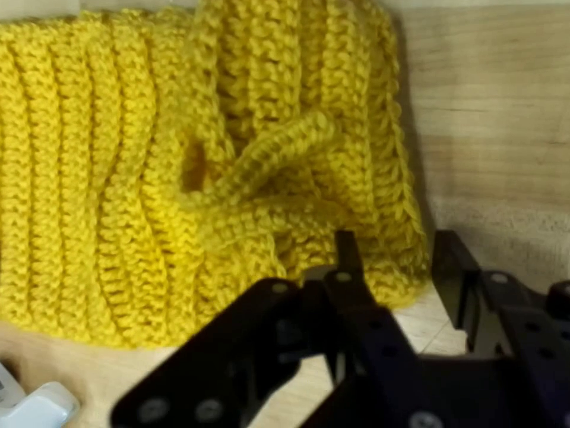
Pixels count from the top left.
A string stretched from the yellow cloth @ (69, 178) to the spot at (137, 276) would measure 7.1 cm.
The yellow cloth @ (69, 178) appears at a camera distance of 24.4 cm.
The spot at (91, 194) has a depth from the camera of 22.8 cm.
The spot at (497, 336) sits 9.9 cm from the camera.
